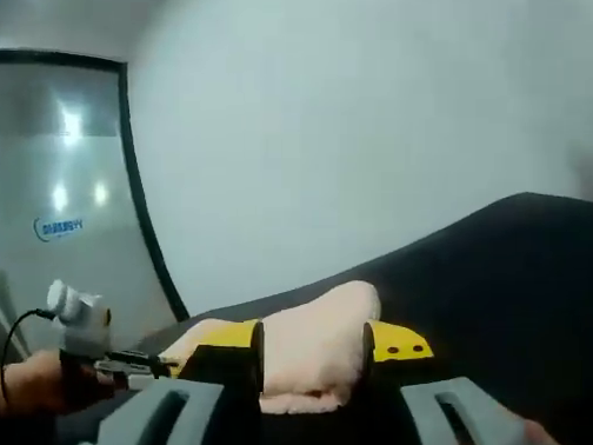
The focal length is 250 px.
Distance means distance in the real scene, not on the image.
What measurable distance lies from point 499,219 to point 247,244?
2.150 ft

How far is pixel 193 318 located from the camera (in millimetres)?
892

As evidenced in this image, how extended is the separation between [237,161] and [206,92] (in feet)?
1.000

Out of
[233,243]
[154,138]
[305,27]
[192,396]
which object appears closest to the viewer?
[192,396]

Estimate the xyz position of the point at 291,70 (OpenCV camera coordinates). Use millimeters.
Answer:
(-22, -407, 578)

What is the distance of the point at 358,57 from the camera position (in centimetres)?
48.0

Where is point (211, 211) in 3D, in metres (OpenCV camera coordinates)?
(-0.288, -0.035, 0.806)

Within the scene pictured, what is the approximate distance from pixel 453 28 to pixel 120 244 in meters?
1.371

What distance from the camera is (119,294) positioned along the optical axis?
0.827m

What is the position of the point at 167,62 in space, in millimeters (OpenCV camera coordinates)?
(-609, -708, 850)

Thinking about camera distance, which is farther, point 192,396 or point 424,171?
point 424,171

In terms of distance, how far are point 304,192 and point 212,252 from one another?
42.4 centimetres

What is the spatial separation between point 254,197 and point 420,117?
1.589 feet

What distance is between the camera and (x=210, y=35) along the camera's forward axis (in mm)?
707

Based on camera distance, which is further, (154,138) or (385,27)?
(154,138)

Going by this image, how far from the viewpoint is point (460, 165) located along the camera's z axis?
1.392 feet

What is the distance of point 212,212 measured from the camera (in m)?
0.803

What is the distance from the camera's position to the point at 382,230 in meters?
0.541

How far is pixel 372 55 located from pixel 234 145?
464 millimetres

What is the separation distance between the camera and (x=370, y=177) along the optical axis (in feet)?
1.747

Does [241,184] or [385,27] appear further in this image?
[241,184]

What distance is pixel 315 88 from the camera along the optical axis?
55.4 centimetres

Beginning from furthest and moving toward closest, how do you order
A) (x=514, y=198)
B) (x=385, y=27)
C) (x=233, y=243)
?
(x=233, y=243)
(x=385, y=27)
(x=514, y=198)
